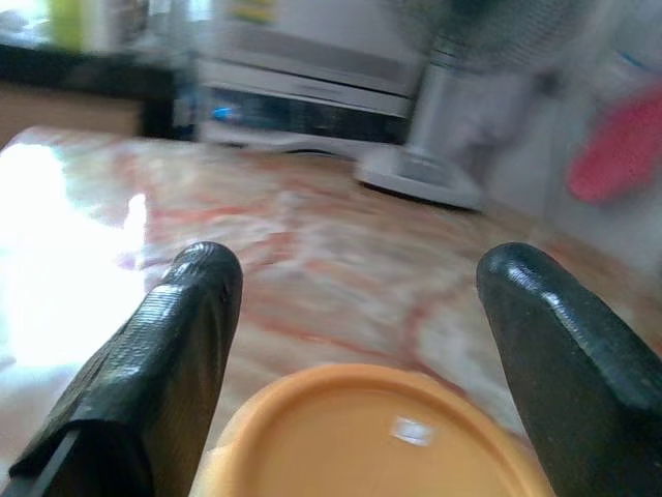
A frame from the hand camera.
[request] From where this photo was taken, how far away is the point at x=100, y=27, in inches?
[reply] 35.1
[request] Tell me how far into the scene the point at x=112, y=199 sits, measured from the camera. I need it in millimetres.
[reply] 476
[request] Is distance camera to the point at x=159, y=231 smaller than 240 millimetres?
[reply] no
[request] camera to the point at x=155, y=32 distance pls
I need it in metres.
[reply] 0.924
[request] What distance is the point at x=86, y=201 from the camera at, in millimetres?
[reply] 456
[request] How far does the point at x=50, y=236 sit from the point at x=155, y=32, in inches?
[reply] 29.1
